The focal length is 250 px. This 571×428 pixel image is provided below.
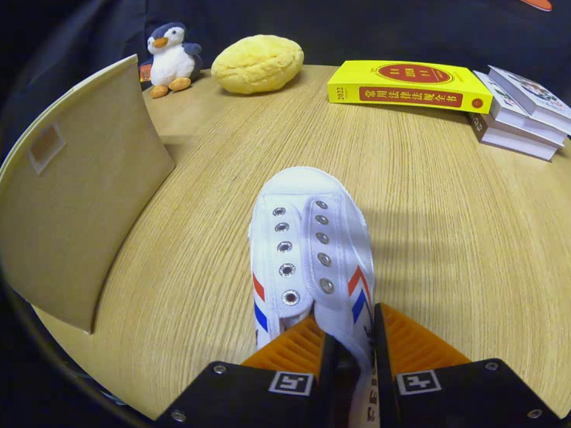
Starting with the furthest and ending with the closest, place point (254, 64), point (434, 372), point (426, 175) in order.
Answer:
point (254, 64) → point (426, 175) → point (434, 372)

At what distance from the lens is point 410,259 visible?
18.6cm

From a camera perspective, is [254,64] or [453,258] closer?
[453,258]

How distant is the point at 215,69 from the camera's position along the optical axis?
0.366m

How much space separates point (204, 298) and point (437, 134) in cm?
35.4

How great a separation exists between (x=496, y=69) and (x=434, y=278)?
0.498 m

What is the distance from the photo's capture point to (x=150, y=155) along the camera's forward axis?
25.5 centimetres

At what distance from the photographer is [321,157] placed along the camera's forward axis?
282 mm

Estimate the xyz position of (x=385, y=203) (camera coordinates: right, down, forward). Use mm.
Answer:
(95, -11, 228)

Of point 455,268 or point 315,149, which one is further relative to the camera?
point 315,149

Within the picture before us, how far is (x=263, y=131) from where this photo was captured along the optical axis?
33.1cm

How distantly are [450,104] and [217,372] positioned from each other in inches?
16.59

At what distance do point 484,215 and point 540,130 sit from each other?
22.0cm

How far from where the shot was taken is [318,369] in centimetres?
8.2

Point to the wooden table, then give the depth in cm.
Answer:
[471,242], 18.3 cm

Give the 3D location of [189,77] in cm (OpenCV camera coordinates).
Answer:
(-25.7, -35.6, 49.2)

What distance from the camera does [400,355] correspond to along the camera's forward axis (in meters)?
0.083

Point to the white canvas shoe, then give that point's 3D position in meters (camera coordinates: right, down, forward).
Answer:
(310,246), at (0.013, 0.020, 0.136)

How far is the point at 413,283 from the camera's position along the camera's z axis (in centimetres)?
17.2
